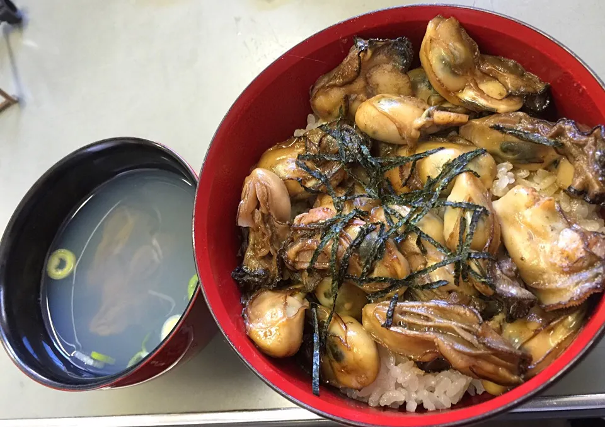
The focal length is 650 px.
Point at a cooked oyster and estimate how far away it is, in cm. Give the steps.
Pixel: (447, 339)
Opposite edges: (363, 310), (525, 366)
Span in the image = sqrt((525 - 363)^2 + (366 - 310)^2) = 171 px
Physical span ≈ 6.0 cm
Depth = focal length * physical span / span in the image = 650 * 6.0 / 171 = 22.8 cm
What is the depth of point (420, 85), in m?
0.280
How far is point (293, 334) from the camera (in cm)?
25.0
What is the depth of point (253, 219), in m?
0.268
